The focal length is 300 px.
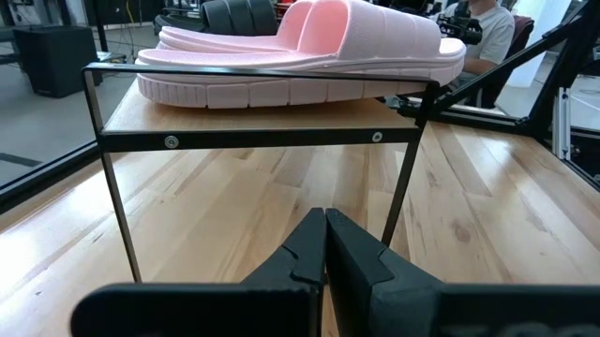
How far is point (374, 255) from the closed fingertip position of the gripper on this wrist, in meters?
0.04

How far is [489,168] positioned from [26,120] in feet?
10.82

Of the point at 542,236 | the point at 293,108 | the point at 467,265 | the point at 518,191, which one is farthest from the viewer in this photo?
the point at 518,191

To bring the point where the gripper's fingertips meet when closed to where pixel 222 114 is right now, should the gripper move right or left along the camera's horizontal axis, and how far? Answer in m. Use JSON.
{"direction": "left", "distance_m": 0.060}

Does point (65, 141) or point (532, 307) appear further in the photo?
point (65, 141)

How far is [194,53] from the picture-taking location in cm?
22.5

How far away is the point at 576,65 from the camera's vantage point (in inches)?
23.24

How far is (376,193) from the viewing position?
40.9 cm

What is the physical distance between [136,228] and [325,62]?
0.25m

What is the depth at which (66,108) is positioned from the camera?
278.7 cm

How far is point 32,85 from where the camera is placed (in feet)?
9.72

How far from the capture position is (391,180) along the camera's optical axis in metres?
0.44

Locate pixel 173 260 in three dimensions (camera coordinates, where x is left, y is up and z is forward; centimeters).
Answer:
(11.7, -8.2, 27.7)

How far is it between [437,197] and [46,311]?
1.400 feet

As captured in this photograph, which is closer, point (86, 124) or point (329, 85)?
point (329, 85)

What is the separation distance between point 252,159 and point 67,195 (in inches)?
8.94

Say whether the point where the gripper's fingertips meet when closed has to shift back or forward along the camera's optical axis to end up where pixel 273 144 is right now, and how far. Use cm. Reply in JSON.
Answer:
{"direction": "forward", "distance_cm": 7.5}

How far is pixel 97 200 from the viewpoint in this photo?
0.34 m

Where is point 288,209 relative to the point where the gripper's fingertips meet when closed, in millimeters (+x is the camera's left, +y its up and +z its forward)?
(26, -26, 251)

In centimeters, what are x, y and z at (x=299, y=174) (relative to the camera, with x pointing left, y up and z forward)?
(0.3, -0.5, 43.2)

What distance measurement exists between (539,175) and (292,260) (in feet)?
1.97

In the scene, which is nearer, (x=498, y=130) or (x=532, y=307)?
(x=532, y=307)

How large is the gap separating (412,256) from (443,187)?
16.9 centimetres

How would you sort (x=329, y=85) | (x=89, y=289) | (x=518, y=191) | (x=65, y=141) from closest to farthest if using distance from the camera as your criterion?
(x=329, y=85) → (x=89, y=289) → (x=518, y=191) → (x=65, y=141)

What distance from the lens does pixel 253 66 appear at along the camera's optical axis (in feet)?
0.59

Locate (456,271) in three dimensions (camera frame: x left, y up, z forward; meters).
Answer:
(-0.153, -0.100, 0.300)

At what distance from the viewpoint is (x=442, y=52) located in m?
0.20
